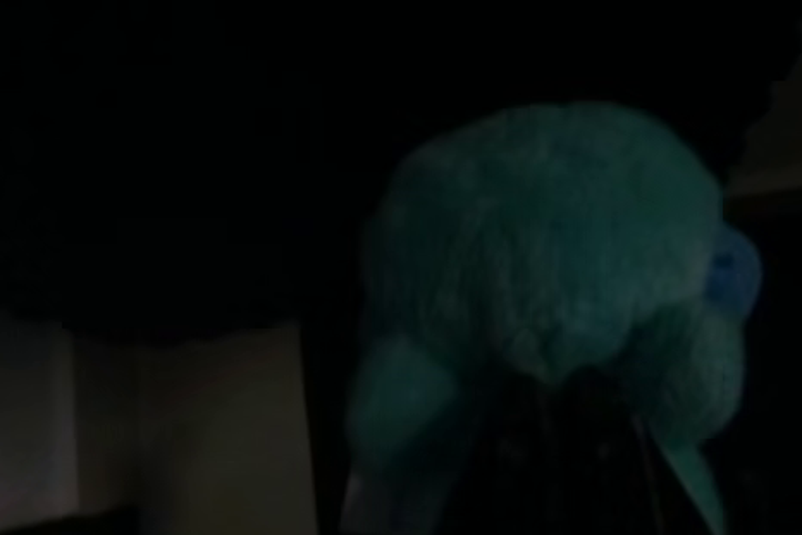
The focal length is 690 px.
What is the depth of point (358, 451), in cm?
11.7
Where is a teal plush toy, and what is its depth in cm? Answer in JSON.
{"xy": [549, 241], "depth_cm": 10.6}
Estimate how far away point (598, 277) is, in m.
0.104
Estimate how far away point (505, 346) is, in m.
0.105
